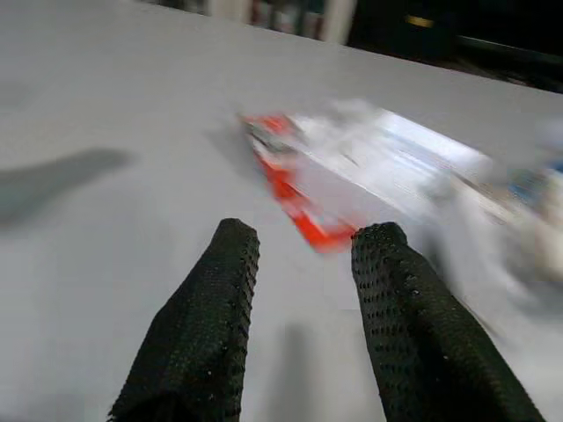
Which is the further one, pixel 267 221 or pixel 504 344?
pixel 267 221

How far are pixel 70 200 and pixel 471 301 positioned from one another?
0.21 m

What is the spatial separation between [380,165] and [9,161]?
0.26 meters

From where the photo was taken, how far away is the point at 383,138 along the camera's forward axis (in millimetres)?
312

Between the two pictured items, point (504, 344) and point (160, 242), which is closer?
point (504, 344)

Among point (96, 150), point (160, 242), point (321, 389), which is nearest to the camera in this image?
point (321, 389)

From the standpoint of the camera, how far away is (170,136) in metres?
0.28

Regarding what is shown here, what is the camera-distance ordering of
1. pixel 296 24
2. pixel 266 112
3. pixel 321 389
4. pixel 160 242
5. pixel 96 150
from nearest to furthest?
pixel 321 389, pixel 160 242, pixel 96 150, pixel 266 112, pixel 296 24

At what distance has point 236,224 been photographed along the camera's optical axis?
0.295 ft

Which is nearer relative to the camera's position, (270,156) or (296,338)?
(296,338)

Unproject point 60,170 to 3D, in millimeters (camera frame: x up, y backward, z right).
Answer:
(24, -228, -143)

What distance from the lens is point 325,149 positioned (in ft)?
0.84

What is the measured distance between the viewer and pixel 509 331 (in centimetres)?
15.3

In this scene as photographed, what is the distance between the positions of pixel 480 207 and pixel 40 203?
0.766ft

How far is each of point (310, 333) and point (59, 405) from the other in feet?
0.32

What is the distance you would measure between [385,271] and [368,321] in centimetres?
1.9

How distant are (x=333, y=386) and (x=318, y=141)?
159mm

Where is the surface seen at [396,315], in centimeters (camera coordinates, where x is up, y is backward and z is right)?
(-2.1, -6.9, 2.2)

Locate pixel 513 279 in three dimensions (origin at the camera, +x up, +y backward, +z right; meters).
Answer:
(-0.029, -0.142, 0.092)

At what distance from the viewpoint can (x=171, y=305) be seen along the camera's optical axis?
6.5 centimetres

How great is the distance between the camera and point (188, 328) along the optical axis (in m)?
0.06

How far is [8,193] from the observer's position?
0.20 meters

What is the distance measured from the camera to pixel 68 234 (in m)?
0.18
